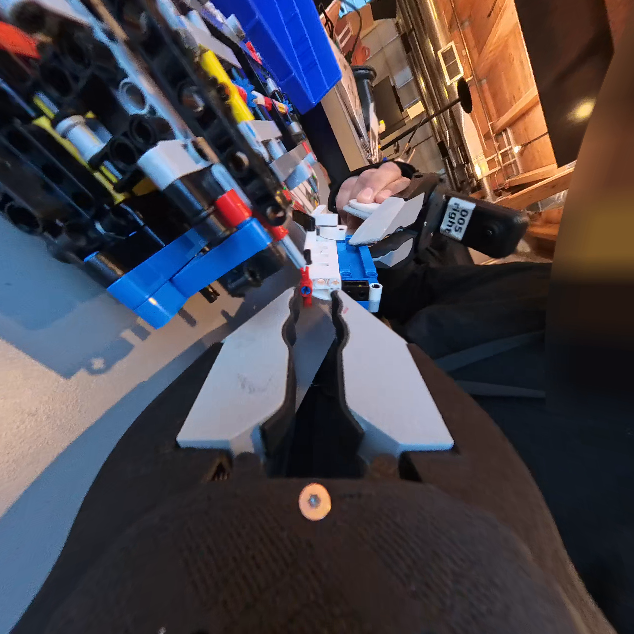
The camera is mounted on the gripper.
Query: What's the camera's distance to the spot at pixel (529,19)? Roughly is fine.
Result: That's 108 inches.
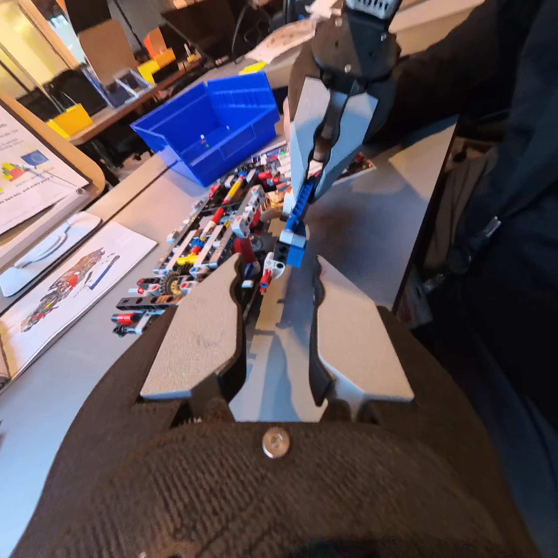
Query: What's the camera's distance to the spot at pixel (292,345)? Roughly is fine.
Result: That's 8 inches.
